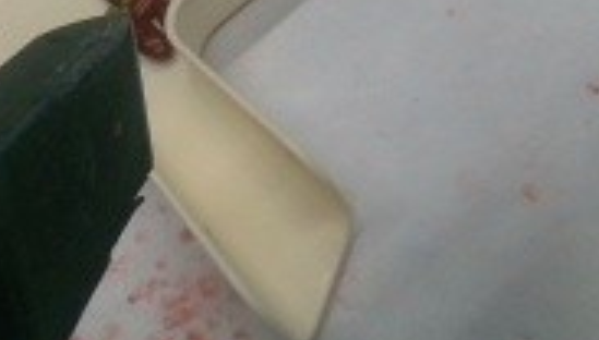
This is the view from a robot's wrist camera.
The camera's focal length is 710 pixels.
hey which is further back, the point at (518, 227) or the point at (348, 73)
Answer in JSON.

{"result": "point at (348, 73)"}

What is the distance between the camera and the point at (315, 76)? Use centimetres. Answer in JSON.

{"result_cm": 18.0}

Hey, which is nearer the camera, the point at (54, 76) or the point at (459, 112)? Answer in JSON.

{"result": "point at (54, 76)"}

